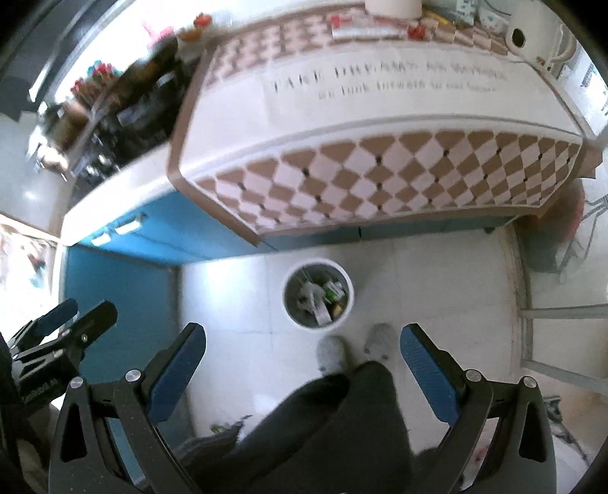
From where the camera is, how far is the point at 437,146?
0.290 meters

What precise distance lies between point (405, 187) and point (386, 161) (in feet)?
0.309

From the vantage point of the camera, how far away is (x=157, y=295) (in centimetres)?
104.1

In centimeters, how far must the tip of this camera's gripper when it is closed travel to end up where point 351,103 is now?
30.6

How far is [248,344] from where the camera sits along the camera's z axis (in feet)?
3.481

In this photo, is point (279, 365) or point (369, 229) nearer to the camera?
point (369, 229)

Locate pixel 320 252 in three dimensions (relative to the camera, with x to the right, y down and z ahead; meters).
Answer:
(0.080, -0.023, 1.041)

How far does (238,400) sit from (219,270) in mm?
698

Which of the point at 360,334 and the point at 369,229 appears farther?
the point at 360,334

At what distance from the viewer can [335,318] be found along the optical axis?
0.781 m

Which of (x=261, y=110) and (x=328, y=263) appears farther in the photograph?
(x=328, y=263)

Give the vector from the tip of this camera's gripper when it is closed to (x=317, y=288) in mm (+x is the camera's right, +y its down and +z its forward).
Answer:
(55, 83, 773)

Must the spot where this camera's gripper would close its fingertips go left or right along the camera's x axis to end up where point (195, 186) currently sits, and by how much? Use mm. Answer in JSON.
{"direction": "left", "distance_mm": 194}

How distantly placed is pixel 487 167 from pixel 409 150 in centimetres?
18.2

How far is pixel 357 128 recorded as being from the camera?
10.95 inches

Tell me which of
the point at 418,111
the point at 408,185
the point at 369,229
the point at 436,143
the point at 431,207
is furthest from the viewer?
the point at 369,229

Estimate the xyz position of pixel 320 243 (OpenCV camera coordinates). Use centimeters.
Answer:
(7.1, -5.8, 92.5)

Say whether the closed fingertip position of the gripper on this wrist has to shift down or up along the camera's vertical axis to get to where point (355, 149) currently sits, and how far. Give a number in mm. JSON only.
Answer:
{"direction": "up", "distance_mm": 194}

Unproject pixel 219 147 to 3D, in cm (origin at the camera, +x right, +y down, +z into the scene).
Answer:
(-13.2, -17.4, 32.6)

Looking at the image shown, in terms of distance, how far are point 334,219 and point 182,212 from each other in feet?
1.211

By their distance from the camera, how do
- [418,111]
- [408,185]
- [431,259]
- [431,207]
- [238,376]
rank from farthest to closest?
[238,376]
[431,259]
[431,207]
[408,185]
[418,111]

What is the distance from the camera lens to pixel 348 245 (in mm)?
1016

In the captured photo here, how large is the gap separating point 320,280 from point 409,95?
0.753 metres

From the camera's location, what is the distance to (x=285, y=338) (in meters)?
1.021

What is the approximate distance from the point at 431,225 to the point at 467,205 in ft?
1.068

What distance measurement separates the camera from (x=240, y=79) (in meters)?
0.361

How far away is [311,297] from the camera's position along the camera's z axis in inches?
34.36
